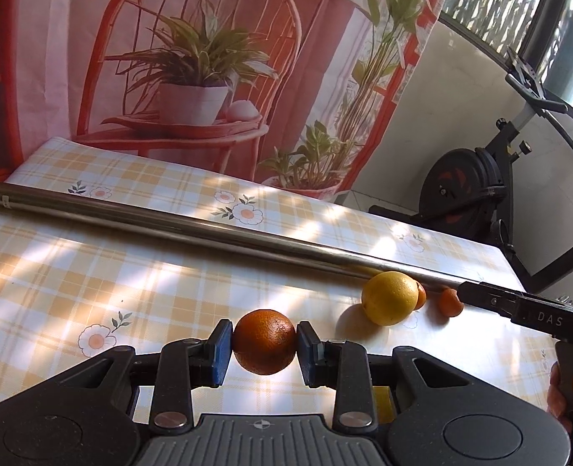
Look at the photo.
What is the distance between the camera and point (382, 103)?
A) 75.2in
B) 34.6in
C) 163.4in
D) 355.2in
B)

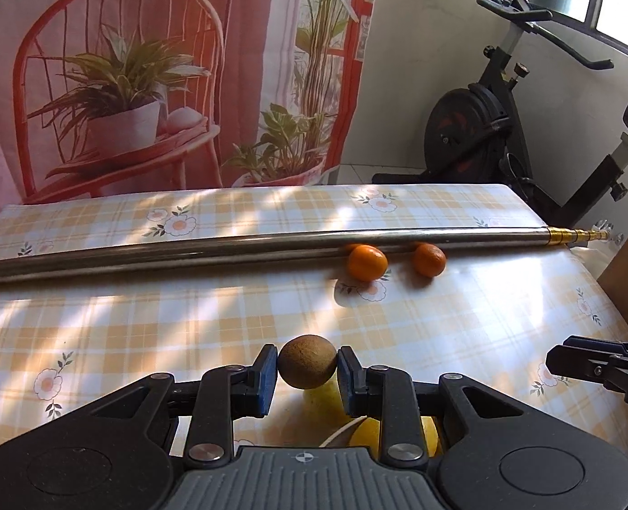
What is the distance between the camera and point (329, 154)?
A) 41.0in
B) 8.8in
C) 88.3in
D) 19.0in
A)

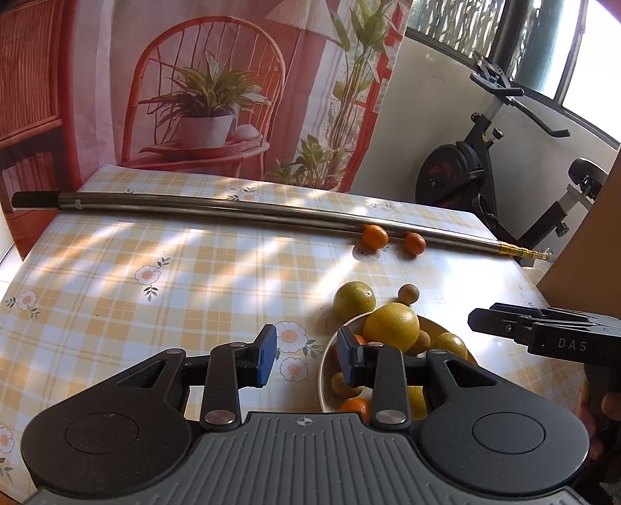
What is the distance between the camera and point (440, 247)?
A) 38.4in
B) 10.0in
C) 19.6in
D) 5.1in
C)

